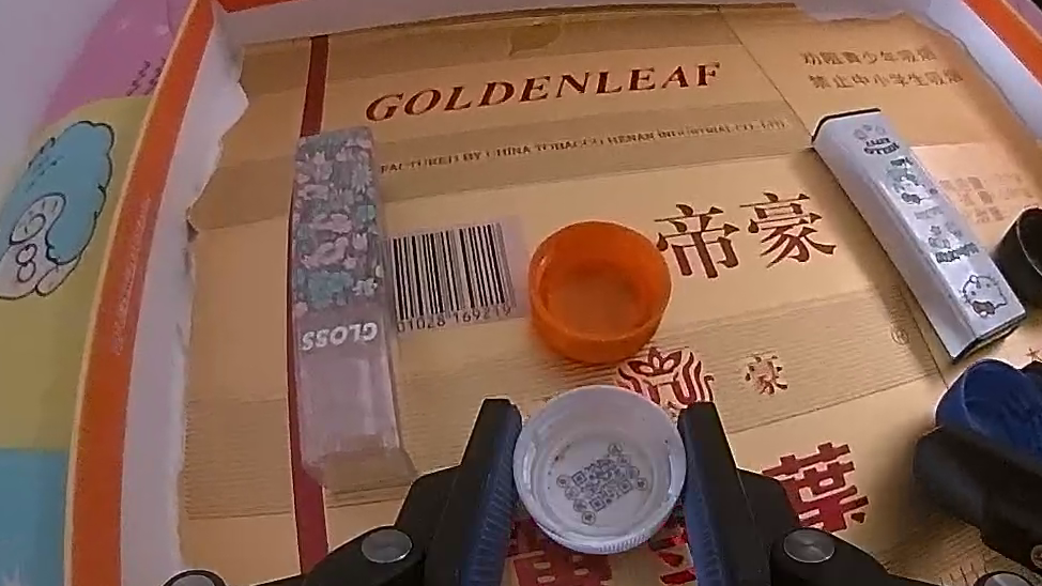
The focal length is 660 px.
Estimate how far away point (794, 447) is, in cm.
13.4
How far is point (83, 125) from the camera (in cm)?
17.7
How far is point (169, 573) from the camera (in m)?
0.10
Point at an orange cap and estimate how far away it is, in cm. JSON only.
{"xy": [595, 276], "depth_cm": 14.9}
